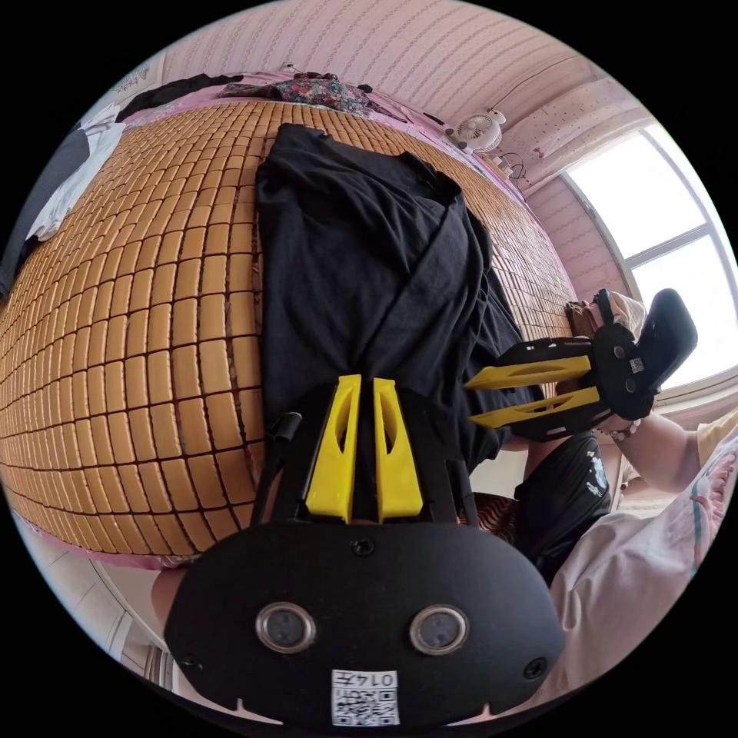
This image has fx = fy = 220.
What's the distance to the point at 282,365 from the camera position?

14.3 centimeters

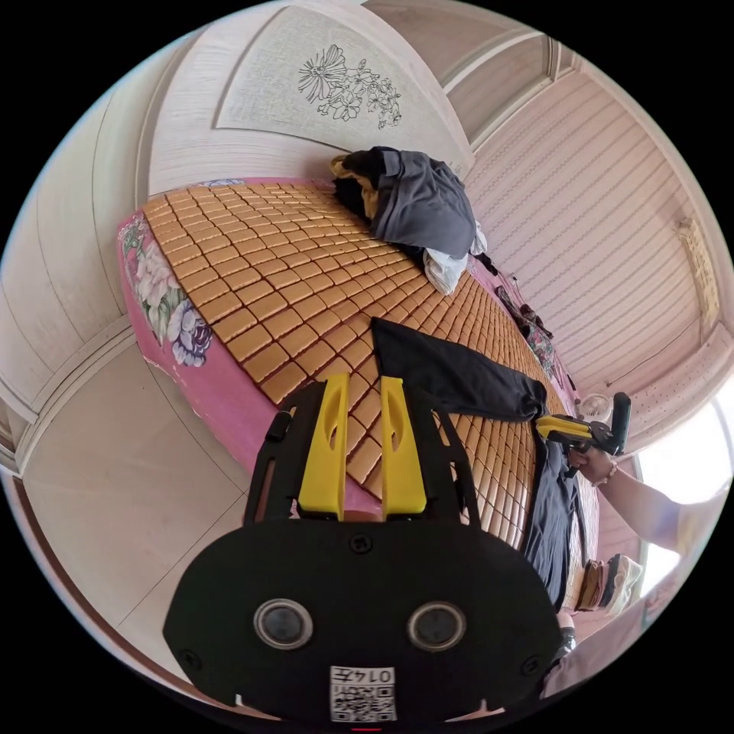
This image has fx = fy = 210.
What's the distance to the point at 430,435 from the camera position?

8.4 centimeters

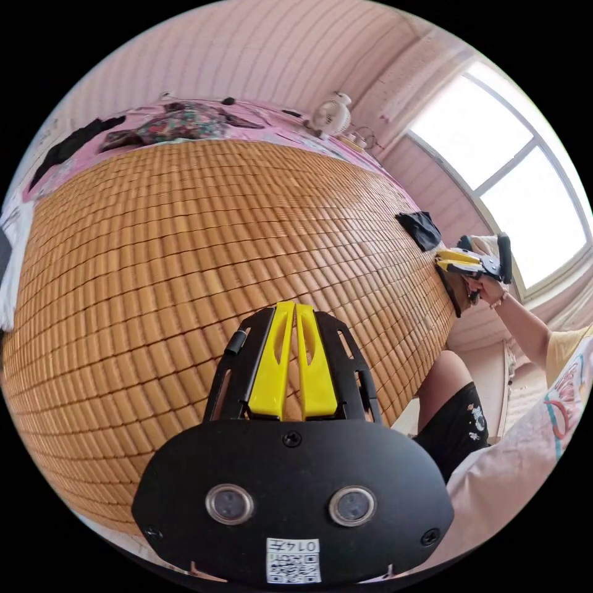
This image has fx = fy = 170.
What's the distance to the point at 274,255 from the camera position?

25.7 centimeters

